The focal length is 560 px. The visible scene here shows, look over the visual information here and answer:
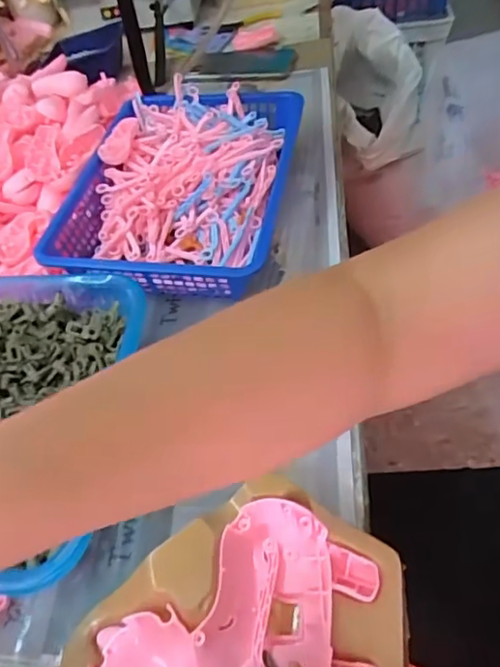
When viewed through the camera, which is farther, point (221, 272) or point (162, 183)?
point (162, 183)

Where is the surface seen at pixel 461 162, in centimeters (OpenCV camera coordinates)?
(46.2, -37.9, 127.8)

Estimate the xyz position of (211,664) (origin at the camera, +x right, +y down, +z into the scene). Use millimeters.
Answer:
(-21, 174, 293)

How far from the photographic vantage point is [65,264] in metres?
0.475

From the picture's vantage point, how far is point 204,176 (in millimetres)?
559

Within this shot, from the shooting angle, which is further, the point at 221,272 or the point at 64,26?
the point at 64,26

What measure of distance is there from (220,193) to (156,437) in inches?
15.56

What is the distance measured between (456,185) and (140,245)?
0.994 metres

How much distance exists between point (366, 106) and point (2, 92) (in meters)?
1.006

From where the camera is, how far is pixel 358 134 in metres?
1.061

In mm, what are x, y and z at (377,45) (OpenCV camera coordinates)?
(278, -639, 1263)

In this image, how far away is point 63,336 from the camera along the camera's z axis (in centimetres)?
44.9

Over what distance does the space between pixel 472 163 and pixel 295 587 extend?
47.09 inches

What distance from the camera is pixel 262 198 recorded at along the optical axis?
1.804 feet

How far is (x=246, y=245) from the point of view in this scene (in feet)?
1.727

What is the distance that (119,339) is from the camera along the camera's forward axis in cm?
45.0

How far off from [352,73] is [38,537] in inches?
53.19

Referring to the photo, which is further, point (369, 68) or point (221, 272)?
point (369, 68)

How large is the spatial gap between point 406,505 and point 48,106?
1.858 ft

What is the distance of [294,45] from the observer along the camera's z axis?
803 millimetres

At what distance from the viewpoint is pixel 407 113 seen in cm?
117.1

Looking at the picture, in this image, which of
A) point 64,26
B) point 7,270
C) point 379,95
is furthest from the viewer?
point 379,95

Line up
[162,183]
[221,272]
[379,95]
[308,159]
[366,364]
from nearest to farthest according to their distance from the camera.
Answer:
[366,364] → [221,272] → [162,183] → [308,159] → [379,95]
